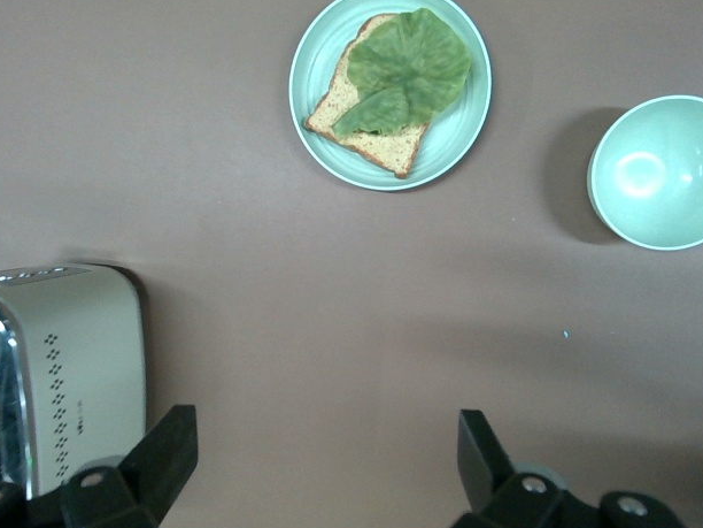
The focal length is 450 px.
**Question:** Is pixel column 473, row 380 or is the toaster located at column 66, row 369 the farther one from the camera?
**Answer:** pixel column 473, row 380

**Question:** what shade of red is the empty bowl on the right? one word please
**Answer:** turquoise

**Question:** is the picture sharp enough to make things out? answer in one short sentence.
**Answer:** yes, it's reasonably clear, with soft shadows and a slightly dull look.

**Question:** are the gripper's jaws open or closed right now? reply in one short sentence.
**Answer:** the gripper is open, with a wide gap between its jaws.

**Question:** quick q: pixel column 452, row 122 farther from cam than pixel column 164, row 381? Write 1 for yes and 0 for no.
**Answer:** 0

